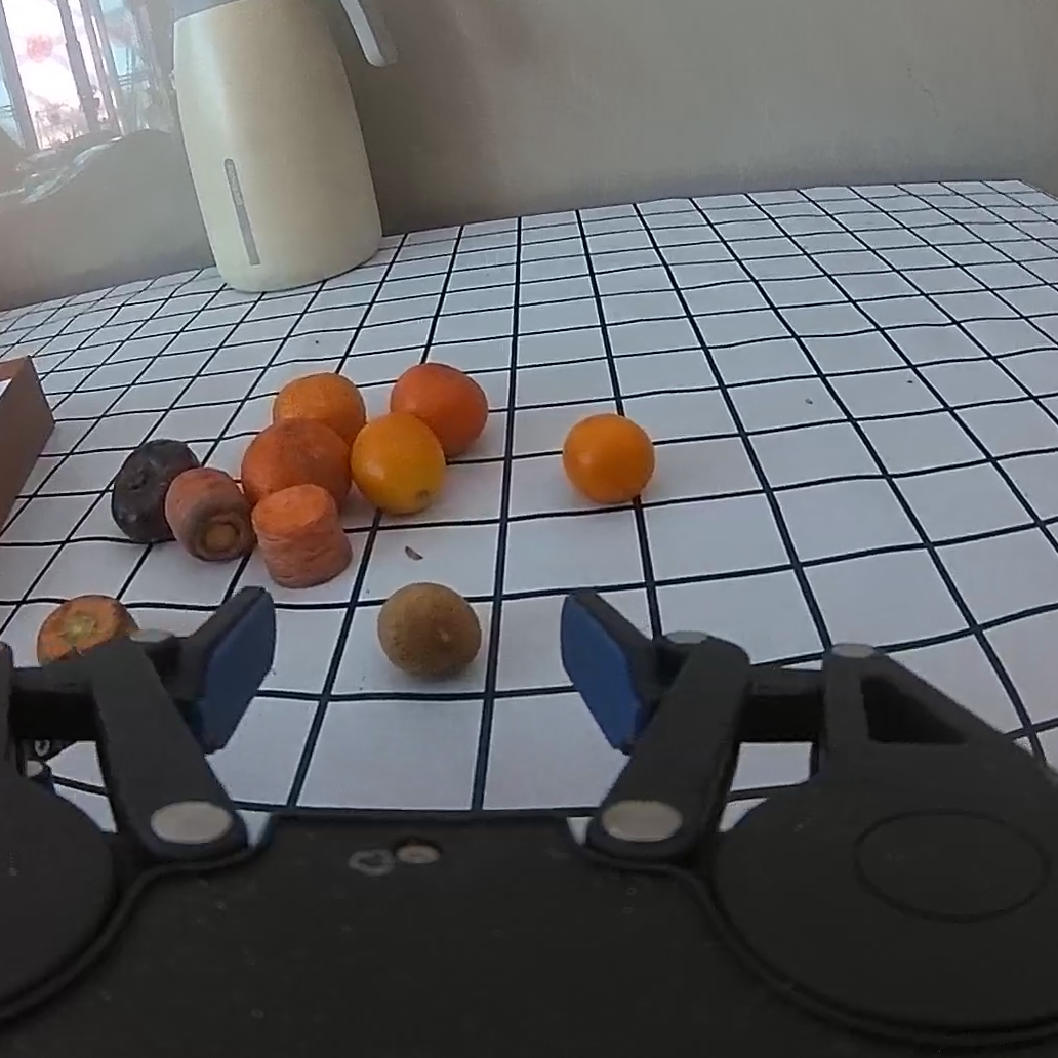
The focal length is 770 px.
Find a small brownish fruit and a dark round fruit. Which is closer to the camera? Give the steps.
Small brownish fruit: pixel (429, 632), depth ≈ 19.7 cm
Dark round fruit: pixel (150, 464), depth ≈ 29.1 cm
Comparison: 19.7 < 29.1
Answer: small brownish fruit
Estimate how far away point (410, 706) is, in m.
0.200
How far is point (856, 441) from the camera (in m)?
0.259
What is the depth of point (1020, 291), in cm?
33.3
